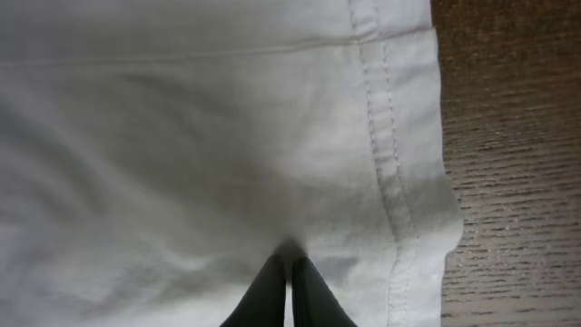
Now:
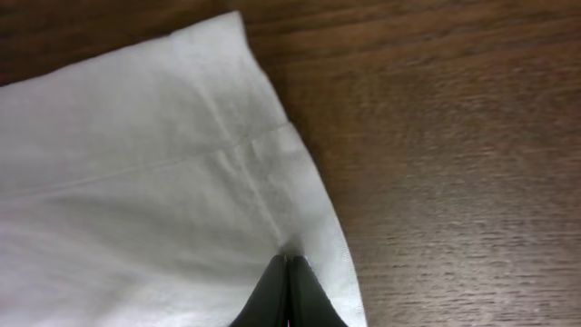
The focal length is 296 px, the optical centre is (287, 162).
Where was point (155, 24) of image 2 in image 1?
out of view
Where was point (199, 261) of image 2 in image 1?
[143, 114]
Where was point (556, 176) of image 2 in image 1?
out of view
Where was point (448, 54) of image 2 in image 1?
out of view
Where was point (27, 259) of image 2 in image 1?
out of view
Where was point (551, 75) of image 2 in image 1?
out of view
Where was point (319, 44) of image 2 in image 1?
out of view
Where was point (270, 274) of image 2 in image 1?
on the gripper
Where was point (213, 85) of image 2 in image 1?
out of view
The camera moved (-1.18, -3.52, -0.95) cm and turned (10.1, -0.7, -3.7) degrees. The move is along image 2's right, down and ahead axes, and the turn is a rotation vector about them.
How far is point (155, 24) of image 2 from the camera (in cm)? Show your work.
In image 1: out of view, so can't triangulate
Estimated depth ≈ 9.1 cm
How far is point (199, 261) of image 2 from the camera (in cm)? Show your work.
In image 1: (143, 114)
Lens distortion: small
With the camera's turn undone = (143, 114) rotated by (-10.1, 0.7, 3.7) degrees = (151, 158)
Disparity in y = 158 - 261 = -103 px
Pixels from centre = 158 - 162 = -4 px
Depth = (focal length × move down - pixels from centre × move ahead) / disparity = (296 × (-3.52) - (-4) × (-0.95)) / (-103) = (-1041.92 - 3.8) / (-103) = -1045.72 / (-103) = 10.2 cm
